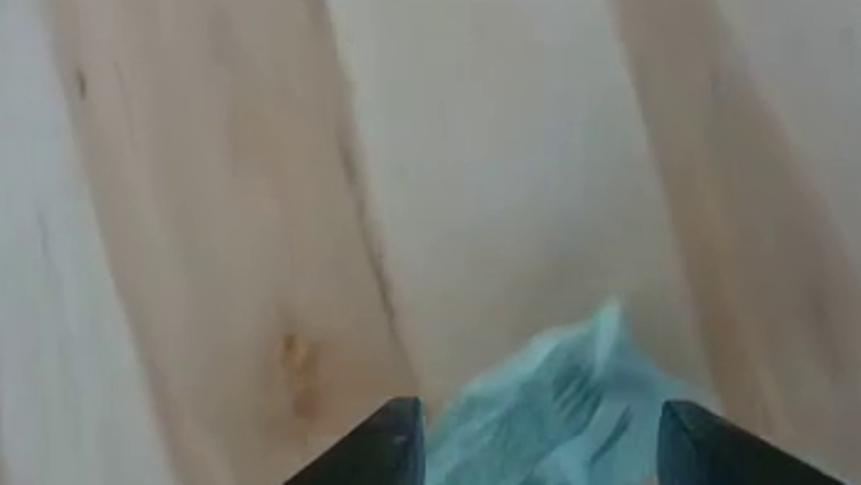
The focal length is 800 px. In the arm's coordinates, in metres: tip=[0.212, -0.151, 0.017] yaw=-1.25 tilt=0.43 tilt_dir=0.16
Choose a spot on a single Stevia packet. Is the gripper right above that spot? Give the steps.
Single Stevia packet: at (527, 473)
Where the gripper would land: (536, 428)
Offset right in the picture ~ -0.001 m
Offset up in the picture ~ -0.007 m
Picture right, in the arm's axes = (cos(yaw), sin(yaw)) = (cos(-1.25), sin(-1.25)) = (0.315, -0.949)
Picture up, in the arm's axes = (-sin(yaw), cos(yaw)) = (0.949, 0.315)
Move = offset right * picture right + offset up * picture up = -0.001 * (0.315, -0.949) + (-0.007) * (0.949, 0.315) = (-0.007, -0.001) m
New position = tip + move = (0.212, -0.151) + (-0.007, -0.001) = (0.205, -0.152) m
Length of the move = sqrt((-0.007)**2 + (-0.001)**2) = 0.007 m
Lined up (within 0.02 m)? 0.007 < 0.02, so yes
